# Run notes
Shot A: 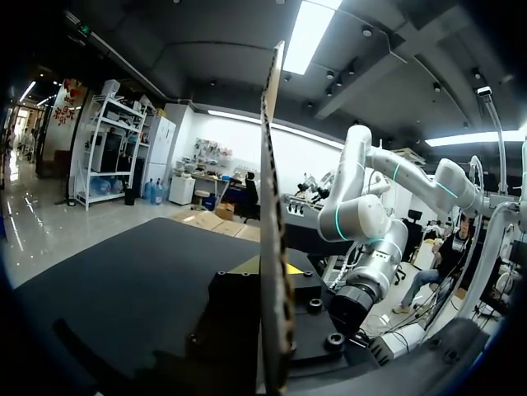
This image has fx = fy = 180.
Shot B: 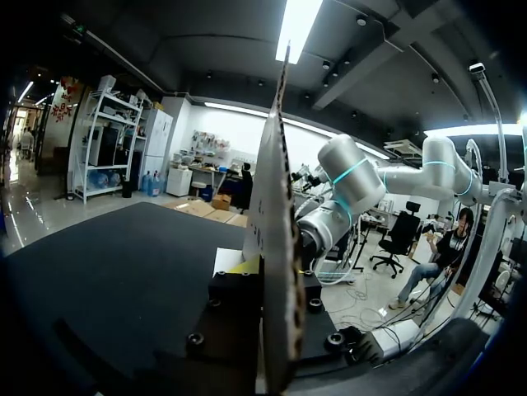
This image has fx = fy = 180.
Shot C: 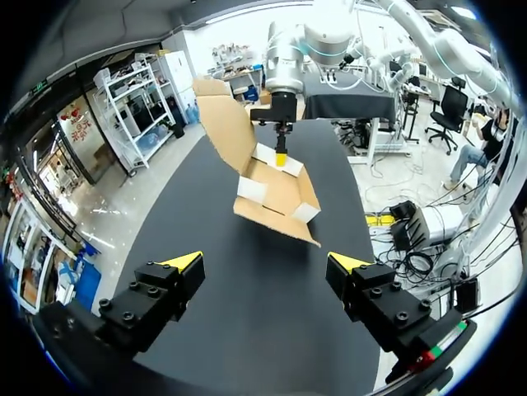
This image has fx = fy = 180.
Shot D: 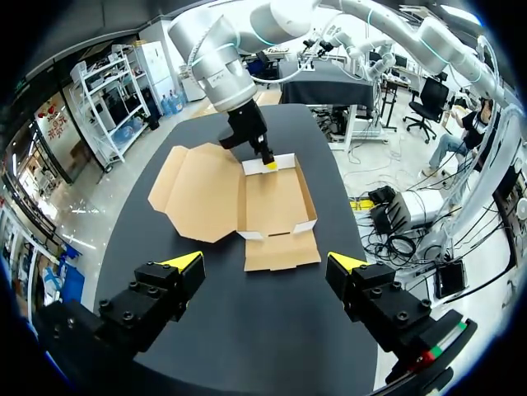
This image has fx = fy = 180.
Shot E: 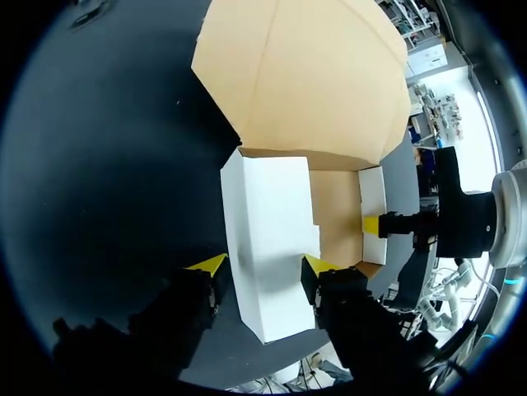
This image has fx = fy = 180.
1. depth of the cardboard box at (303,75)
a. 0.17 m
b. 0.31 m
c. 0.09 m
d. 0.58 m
c
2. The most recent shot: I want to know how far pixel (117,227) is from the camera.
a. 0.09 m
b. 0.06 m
a
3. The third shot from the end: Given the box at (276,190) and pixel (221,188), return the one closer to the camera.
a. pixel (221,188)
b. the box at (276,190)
b
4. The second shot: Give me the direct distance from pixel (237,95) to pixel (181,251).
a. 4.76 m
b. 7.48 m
a
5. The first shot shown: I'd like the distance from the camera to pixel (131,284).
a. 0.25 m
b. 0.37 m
a
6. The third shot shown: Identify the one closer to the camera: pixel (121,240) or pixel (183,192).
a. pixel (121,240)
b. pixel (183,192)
b
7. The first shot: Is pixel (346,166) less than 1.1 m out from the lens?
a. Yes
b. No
a
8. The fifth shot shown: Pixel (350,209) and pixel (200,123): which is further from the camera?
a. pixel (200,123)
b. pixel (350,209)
b
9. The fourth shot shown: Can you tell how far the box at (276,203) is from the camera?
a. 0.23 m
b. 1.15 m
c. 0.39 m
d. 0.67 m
c
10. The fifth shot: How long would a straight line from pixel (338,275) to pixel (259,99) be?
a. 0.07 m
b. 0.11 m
b
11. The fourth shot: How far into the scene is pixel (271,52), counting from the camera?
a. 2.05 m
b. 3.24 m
b
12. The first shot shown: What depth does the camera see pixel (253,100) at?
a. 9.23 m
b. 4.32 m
b
